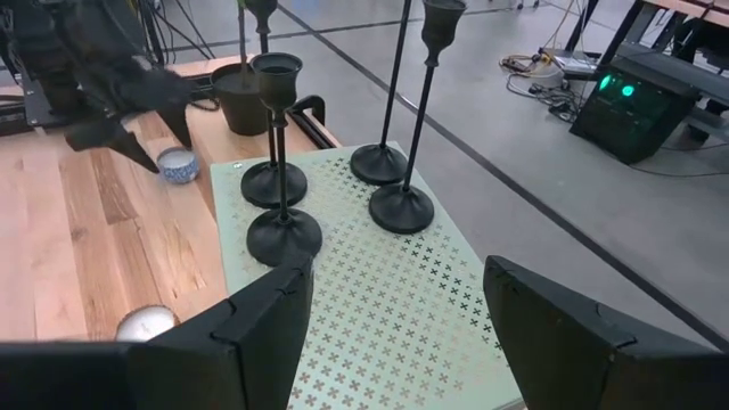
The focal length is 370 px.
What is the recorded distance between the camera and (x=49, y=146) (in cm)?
62.0

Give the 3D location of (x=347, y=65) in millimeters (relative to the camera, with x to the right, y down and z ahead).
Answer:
(-138, -1148, 3021)

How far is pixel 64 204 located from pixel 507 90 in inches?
125.69

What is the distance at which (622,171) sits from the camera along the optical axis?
2392 millimetres

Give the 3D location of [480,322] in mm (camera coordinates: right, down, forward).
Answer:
(97, 99, 312)

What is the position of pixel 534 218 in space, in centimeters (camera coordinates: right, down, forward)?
(90.3, 6.5, 195.8)

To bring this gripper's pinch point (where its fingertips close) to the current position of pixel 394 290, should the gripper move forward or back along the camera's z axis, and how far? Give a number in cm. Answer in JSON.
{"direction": "forward", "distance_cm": 21.8}

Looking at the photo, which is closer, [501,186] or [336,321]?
[336,321]

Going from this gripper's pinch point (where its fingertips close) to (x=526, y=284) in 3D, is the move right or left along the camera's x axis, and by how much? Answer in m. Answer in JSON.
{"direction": "right", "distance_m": 0.027}

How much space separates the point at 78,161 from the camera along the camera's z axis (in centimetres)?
60.5

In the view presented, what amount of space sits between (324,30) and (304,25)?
0.216m

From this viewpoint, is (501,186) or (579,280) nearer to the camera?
(579,280)

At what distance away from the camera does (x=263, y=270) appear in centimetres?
32.3

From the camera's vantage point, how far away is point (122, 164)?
2.008 feet

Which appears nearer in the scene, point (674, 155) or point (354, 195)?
point (354, 195)

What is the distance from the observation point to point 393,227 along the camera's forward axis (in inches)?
14.57

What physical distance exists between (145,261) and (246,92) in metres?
0.322

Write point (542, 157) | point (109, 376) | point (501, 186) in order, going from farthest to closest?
1. point (542, 157)
2. point (501, 186)
3. point (109, 376)

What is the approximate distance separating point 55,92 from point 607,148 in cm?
297.6

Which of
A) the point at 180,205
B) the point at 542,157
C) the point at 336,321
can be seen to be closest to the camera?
the point at 336,321

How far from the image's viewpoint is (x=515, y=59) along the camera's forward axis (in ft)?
11.508

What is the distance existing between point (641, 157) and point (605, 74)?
0.625m

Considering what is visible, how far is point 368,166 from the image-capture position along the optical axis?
1.391ft

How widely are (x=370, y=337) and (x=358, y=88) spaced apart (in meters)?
2.659

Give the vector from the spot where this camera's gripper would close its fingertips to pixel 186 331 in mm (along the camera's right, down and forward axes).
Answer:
(-40, 3, -48)

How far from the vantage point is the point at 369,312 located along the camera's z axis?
0.308m

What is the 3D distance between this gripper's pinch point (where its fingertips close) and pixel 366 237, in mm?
258
